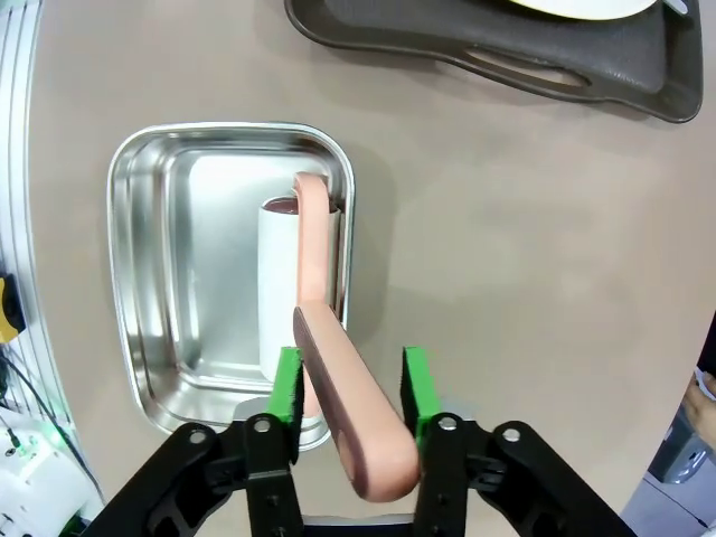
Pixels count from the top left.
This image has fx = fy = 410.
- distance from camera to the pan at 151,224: 0.22 m
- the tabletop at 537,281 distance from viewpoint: 0.26 m
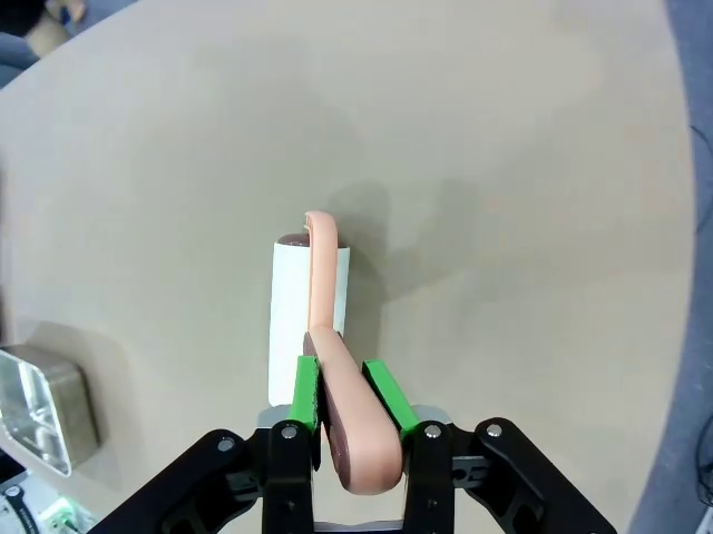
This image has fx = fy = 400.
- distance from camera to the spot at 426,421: 0.11 m
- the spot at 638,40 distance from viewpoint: 0.19 m
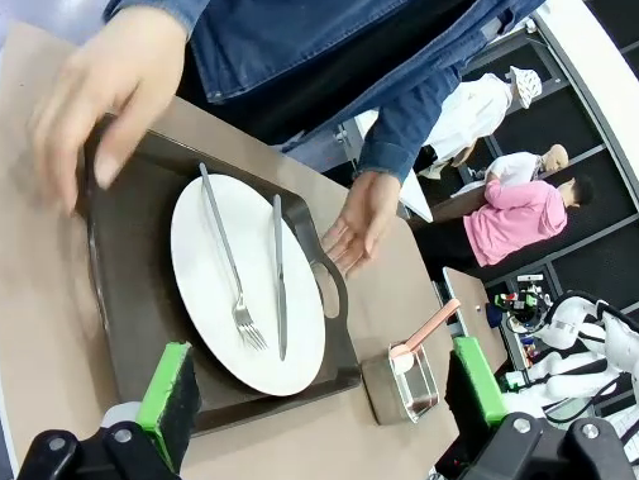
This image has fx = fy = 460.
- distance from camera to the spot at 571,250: 3.98 m
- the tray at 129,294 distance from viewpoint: 0.36 m
